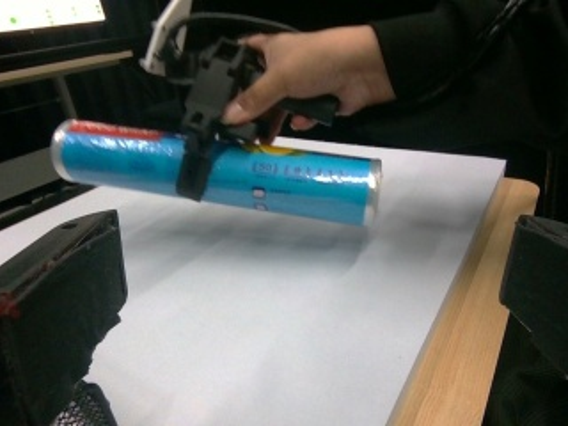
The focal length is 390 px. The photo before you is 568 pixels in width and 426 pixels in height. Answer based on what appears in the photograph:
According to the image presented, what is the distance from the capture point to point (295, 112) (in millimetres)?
331

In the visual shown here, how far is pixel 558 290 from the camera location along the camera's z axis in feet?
0.245

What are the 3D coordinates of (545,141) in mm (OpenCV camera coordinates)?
(210, -58, 310)

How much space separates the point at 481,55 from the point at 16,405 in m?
0.318

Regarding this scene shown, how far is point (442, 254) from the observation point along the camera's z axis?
0.352 m

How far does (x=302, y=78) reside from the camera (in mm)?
296

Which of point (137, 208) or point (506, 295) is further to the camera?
point (137, 208)

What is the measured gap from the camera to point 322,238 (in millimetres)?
396

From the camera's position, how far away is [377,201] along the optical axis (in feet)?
1.019

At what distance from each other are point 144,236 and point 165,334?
0.543ft

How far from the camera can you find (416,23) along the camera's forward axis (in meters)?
0.284

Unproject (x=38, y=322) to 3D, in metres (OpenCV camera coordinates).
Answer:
(-0.040, 0.018, 0.061)

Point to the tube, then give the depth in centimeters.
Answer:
(291,178), 31.7 centimeters

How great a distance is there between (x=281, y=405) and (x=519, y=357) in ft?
0.513

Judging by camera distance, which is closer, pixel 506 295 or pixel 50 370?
pixel 50 370

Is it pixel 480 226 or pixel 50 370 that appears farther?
pixel 480 226

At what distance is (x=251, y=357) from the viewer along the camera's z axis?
26.9 centimetres

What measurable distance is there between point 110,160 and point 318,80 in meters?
0.202
